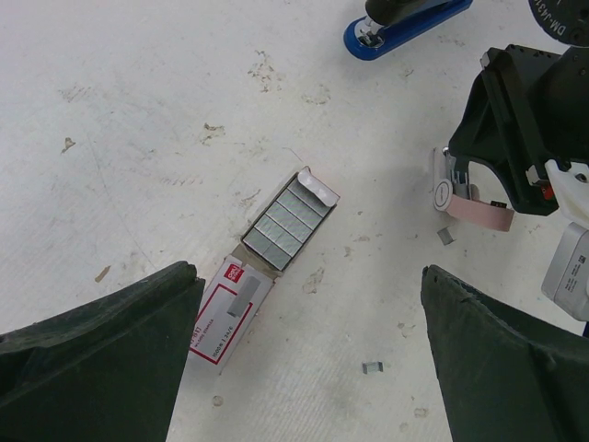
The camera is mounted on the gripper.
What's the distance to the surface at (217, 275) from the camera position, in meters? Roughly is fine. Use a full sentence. Seen from the camera, the surface at (217, 275) lies at a depth of 0.26 m.
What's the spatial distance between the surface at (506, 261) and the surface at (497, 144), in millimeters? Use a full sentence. The vector from the surface at (506, 261) to the surface at (497, 144) has a length of 128 mm.
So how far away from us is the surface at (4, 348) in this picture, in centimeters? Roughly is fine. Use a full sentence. The estimated depth of the surface at (4, 348) from the camera is 7 cm.
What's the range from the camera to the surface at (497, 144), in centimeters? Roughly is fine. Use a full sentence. The surface at (497, 144) is at a depth of 24 cm.
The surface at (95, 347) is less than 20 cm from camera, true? yes
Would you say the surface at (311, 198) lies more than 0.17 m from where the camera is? yes
